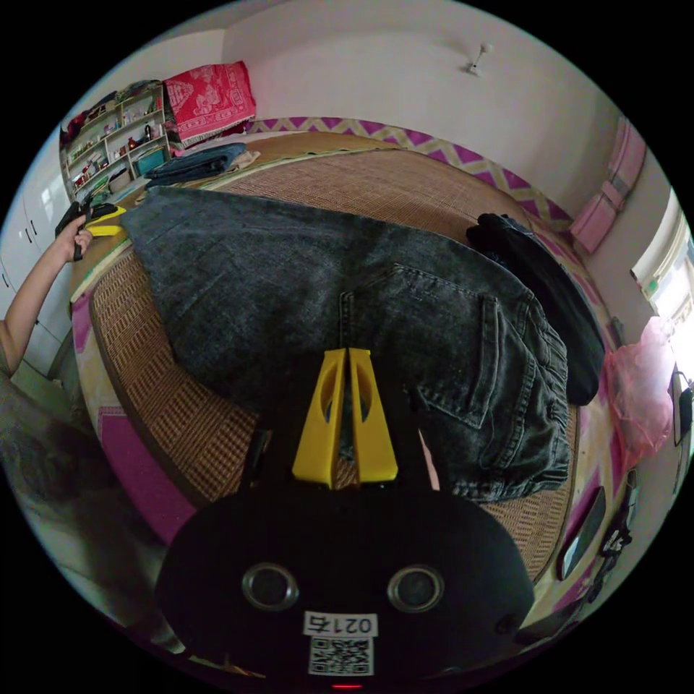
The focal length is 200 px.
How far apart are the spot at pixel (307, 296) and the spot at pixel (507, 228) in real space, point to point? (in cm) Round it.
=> Somewhere around 41 centimetres.
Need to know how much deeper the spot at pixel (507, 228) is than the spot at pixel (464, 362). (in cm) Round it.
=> The gap is 9 centimetres.
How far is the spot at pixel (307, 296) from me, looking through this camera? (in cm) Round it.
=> Depth: 24 centimetres.
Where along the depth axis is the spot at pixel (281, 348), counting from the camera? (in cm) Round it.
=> Its depth is about 21 centimetres.
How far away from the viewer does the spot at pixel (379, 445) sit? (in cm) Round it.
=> It's 7 centimetres away.
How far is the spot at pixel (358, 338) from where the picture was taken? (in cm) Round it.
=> It's 22 centimetres away.
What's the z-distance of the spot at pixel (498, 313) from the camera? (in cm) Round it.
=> I'd estimate 23 centimetres.
